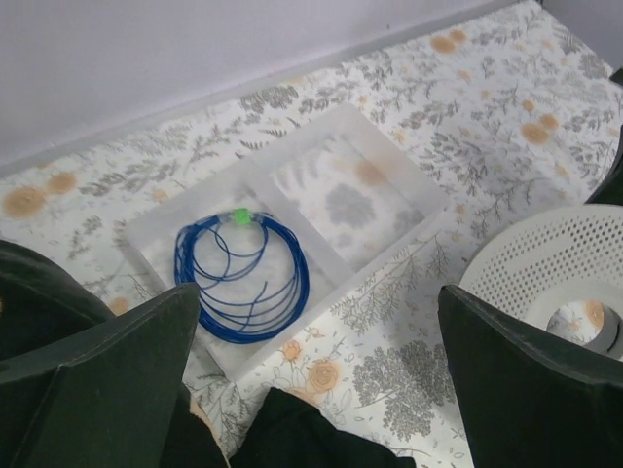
A card covers exactly one half of the image, right or left. Which half must it be if the white perforated plastic spool is hidden? right
Of two statements, 'the white perforated plastic spool is left of the centre' and 'the white perforated plastic spool is right of the centre', which is true, the first or the second? the second
